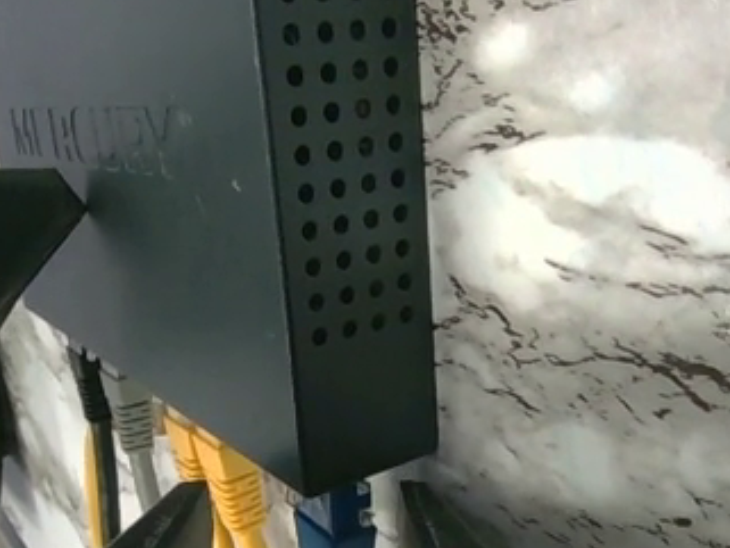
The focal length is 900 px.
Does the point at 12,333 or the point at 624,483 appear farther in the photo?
the point at 12,333

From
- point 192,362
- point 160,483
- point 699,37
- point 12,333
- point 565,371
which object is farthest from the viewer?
point 12,333

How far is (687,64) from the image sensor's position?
0.304 ft

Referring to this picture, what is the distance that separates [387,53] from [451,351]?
0.141 feet

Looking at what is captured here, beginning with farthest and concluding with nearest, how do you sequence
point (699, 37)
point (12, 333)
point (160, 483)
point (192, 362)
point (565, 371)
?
1. point (12, 333)
2. point (160, 483)
3. point (192, 362)
4. point (565, 371)
5. point (699, 37)

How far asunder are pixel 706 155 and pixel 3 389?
0.455 m

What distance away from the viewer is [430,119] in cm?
12.8

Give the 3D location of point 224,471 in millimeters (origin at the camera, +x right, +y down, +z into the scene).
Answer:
(-29, 40, 179)

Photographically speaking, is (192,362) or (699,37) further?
(192,362)

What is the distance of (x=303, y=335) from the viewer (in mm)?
123

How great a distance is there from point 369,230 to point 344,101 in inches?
0.70

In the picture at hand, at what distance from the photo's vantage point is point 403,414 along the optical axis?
0.442ft

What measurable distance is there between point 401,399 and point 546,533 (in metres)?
0.029

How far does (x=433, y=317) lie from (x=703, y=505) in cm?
5.0

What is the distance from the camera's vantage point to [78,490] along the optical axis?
374 mm

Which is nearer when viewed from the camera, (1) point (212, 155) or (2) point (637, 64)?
(2) point (637, 64)

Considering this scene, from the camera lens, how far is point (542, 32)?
10.8 cm

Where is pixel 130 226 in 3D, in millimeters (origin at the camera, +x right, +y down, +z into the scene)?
(-43, -9, 165)

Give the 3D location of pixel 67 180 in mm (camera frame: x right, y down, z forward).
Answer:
(-64, -20, 192)

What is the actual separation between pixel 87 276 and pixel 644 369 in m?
0.130

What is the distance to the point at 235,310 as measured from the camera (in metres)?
0.134

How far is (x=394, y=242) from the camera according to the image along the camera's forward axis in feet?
0.424

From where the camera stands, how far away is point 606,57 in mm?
101
